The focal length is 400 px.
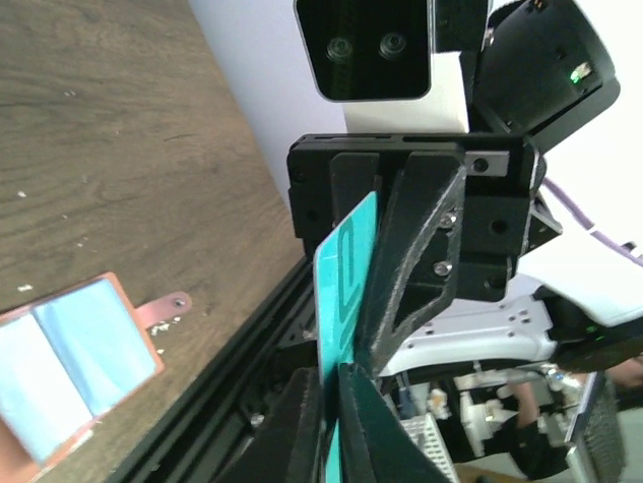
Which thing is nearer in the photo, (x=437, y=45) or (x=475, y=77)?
(x=437, y=45)

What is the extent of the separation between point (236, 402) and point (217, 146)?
0.362 meters

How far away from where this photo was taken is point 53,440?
0.893 feet

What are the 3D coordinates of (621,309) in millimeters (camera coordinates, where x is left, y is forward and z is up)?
(-275, 356, -62)

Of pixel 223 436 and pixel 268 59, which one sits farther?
pixel 268 59

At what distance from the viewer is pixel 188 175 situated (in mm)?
517

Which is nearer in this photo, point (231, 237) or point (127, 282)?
point (127, 282)

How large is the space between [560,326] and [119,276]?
0.445 meters

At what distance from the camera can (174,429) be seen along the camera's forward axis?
37.4 centimetres

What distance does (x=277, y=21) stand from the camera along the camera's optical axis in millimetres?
689

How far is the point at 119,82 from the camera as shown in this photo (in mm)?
463

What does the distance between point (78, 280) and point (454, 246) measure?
1.055ft

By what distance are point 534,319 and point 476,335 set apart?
0.064 meters

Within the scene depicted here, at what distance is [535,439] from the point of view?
121.0 centimetres

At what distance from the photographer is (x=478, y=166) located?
0.156 metres

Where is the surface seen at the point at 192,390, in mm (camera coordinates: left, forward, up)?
(133, 409, -154)

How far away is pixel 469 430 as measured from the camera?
130.8 centimetres

